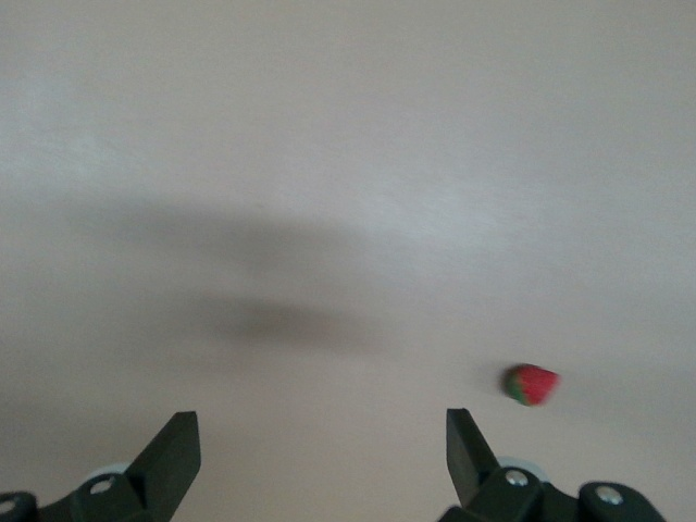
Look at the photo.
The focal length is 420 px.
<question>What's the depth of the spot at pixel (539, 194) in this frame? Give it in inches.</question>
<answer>13.5 in</answer>
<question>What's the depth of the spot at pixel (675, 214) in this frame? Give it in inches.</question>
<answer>13.5 in</answer>
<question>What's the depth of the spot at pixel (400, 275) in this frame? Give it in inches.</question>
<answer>13.9 in</answer>
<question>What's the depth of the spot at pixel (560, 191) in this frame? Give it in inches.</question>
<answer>13.5 in</answer>
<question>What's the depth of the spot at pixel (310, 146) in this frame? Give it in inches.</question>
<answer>13.4 in</answer>
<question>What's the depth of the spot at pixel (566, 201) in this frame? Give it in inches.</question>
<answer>13.5 in</answer>
